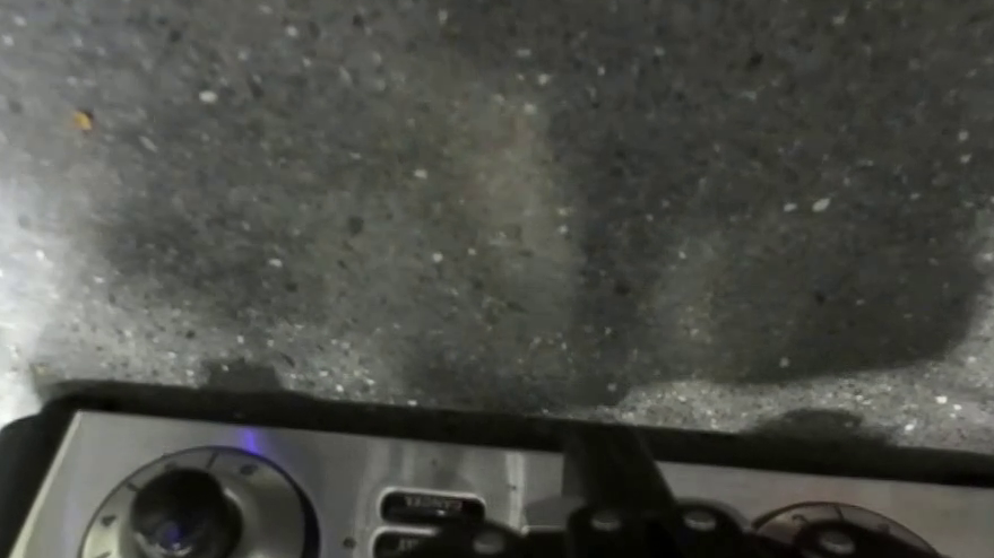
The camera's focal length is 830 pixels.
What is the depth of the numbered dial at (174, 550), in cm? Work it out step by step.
Real size ≈ 4.8 cm
Edge pixels: (83, 550), (305, 550)
Size in the image = 305 - 83 = 222 px
Distance from the camera = focal length × real size / size in the image = 830 × 4.8 / 222 = 17.9 cm
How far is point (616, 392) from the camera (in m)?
0.205
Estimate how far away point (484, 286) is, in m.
0.178
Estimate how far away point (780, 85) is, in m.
0.134
